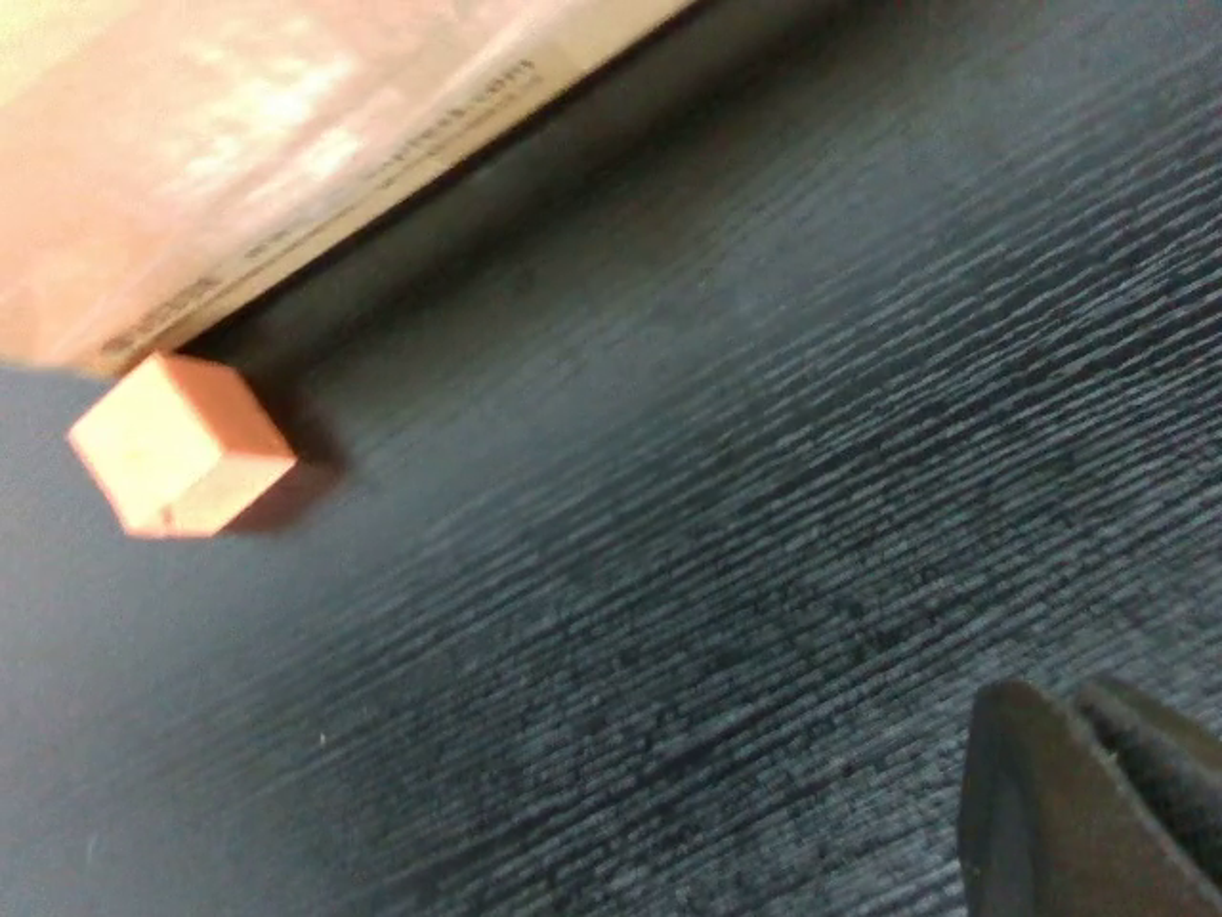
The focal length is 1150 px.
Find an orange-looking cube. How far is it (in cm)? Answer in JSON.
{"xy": [182, 446], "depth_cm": 30.7}
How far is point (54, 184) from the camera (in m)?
0.240
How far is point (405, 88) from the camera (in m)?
0.268
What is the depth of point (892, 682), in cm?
28.4
